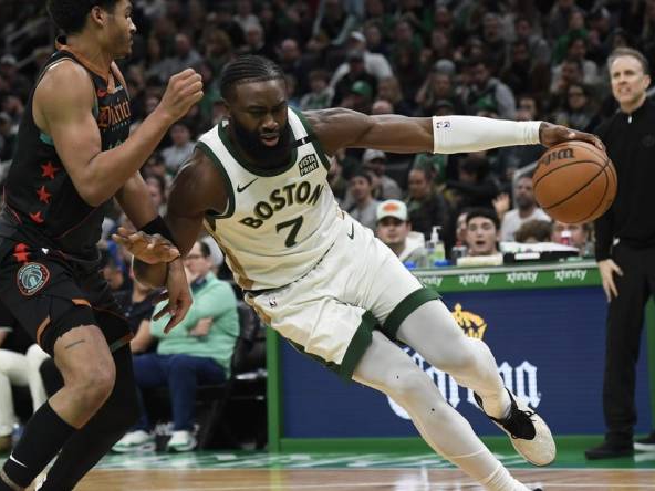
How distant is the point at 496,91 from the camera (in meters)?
13.9

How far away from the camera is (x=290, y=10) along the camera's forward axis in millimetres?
17964

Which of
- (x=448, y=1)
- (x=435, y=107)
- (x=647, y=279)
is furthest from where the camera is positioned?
(x=448, y=1)

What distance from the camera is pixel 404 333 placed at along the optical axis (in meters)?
5.03

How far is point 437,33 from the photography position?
50.4ft

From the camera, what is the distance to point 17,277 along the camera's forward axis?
469cm

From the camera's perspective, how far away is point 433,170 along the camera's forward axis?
12.5 m

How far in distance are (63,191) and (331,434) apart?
5.15 metres

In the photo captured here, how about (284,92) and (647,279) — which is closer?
(284,92)

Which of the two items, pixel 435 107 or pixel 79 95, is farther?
pixel 435 107

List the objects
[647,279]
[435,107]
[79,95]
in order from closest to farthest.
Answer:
1. [79,95]
2. [647,279]
3. [435,107]

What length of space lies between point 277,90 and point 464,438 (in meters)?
1.55

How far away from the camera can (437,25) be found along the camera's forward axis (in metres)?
15.7

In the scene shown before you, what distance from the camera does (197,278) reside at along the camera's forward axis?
10.2 m

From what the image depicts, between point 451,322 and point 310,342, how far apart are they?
0.57m

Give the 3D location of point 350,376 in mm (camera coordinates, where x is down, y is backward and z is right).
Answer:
(518, -4982, 90)

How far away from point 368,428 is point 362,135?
4.46 meters

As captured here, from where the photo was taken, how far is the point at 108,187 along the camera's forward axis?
454 centimetres

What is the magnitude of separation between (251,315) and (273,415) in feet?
3.20

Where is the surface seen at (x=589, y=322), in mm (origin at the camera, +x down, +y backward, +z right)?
(525, -8630, 1786)

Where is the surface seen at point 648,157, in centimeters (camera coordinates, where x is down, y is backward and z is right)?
(-54, -781, 198)

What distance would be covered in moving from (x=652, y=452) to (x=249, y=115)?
169 inches
